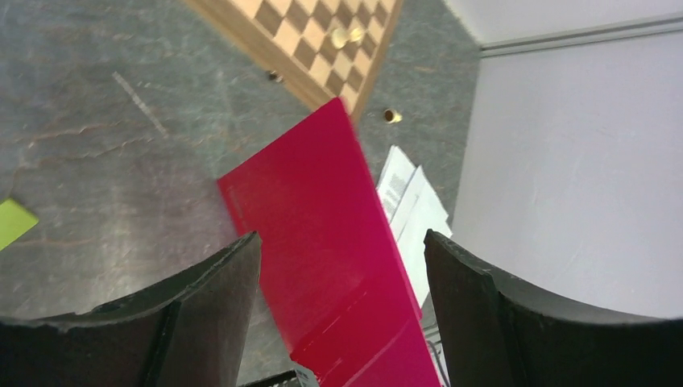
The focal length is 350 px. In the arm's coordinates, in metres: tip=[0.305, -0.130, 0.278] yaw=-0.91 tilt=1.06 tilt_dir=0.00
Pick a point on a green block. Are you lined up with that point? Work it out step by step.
Green block: pixel (18, 219)
Going straight down, the gripper lands at: (135, 191)
Error right in the picture ~ -0.085 m
Error up in the picture ~ -0.011 m
Picture right, in the arm's axes = (cos(yaw), sin(yaw)) = (cos(-0.91), sin(-0.91)) = (0.614, -0.790)
Picture up, in the arm's axes = (-sin(yaw), cos(yaw)) = (0.790, 0.614)
Move = error right * picture right + error up * picture up = -0.085 * (0.614, -0.790) + (-0.011) * (0.790, 0.614) = (-0.061, 0.060) m
Target = tip + move = (0.305, -0.130) + (-0.061, 0.060) = (0.244, -0.070) m
Length of the move = sqrt((-0.061)**2 + 0.060**2) = 0.086 m
Lined up (within 0.02 m)? 0.086 >= 0.02, so no
